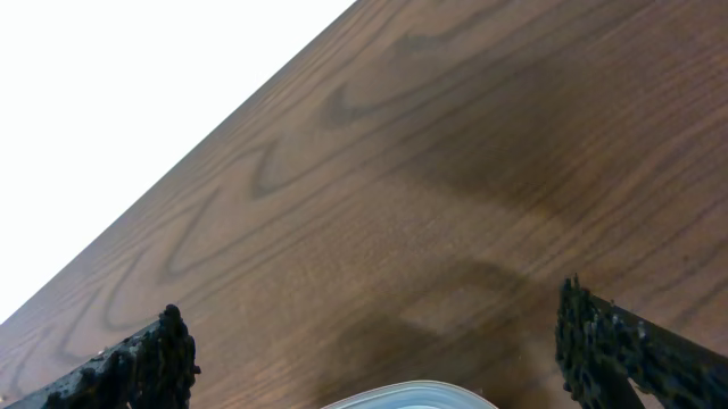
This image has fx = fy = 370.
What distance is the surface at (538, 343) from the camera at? Its depth is about 19 cm.
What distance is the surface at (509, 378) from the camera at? Its depth is about 19 cm.
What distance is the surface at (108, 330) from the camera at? Its depth is about 39 cm.
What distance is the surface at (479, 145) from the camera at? Its depth is about 23 cm.
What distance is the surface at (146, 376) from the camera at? Its depth is about 8 cm.
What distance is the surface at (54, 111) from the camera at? Its depth is about 28 cm.
